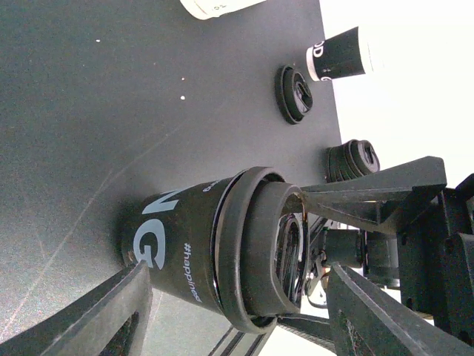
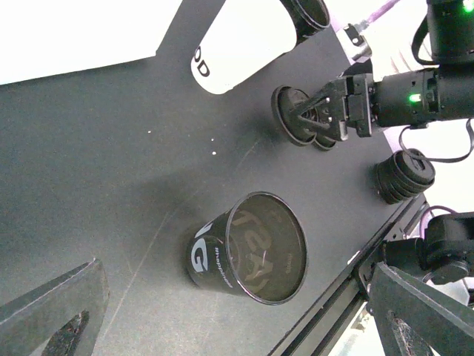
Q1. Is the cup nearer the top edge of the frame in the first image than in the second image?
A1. Yes.

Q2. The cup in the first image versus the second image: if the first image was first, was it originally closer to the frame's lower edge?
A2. No.

